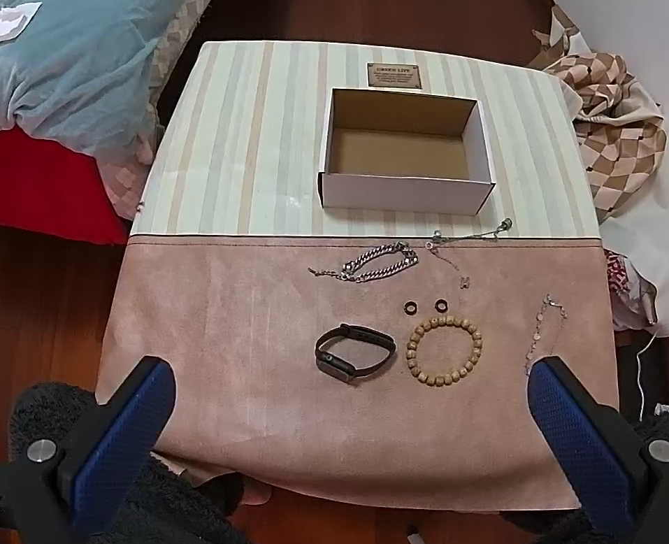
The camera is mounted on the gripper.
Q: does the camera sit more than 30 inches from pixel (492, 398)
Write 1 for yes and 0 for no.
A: 0
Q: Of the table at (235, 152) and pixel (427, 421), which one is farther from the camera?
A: The table at (235, 152)
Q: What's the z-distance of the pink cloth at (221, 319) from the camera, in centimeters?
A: 43.2 centimeters
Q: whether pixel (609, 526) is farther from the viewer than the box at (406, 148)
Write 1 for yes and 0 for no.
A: 0
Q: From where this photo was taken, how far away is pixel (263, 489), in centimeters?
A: 72.6 centimeters
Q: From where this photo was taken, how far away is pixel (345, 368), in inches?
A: 15.3 inches
